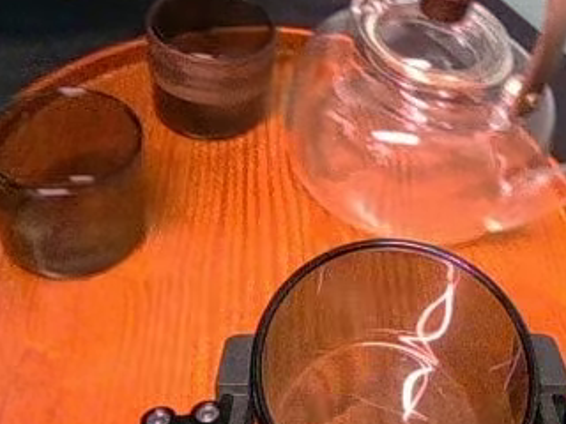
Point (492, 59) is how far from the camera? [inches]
Roughly 12.8in.

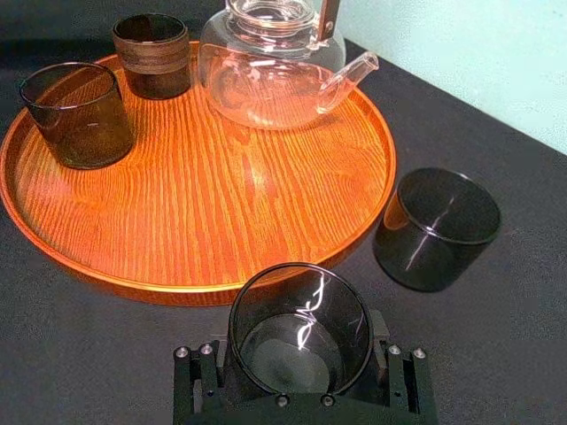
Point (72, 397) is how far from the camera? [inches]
Roughly 7.2in.

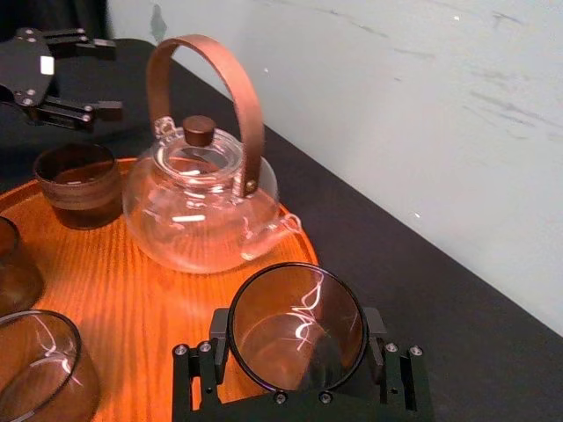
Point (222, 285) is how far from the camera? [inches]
Roughly 12.3in.

